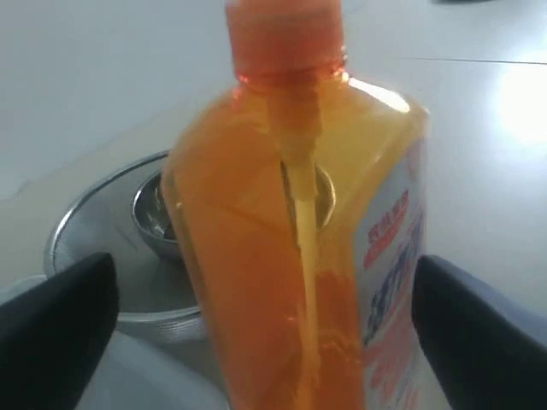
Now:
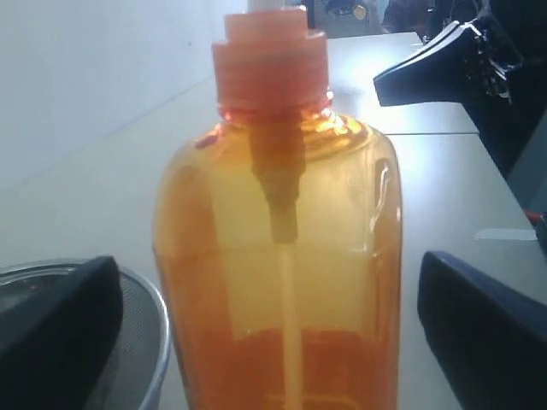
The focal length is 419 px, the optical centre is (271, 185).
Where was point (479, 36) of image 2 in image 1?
out of view
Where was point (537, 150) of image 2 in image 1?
out of view
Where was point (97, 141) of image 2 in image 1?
hidden
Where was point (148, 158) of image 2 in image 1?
hidden
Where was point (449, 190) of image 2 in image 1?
out of view
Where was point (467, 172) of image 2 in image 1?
out of view
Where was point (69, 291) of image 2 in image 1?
on the gripper
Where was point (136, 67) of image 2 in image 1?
out of view
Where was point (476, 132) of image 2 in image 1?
out of view
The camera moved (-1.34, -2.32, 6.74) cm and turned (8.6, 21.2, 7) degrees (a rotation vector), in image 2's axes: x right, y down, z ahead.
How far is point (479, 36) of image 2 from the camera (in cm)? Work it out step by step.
In image 1: out of view, so can't triangulate
Estimated depth ≈ 28.1 cm
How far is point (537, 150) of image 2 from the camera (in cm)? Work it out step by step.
In image 1: out of view, so can't triangulate
Estimated depth ≈ 103.0 cm
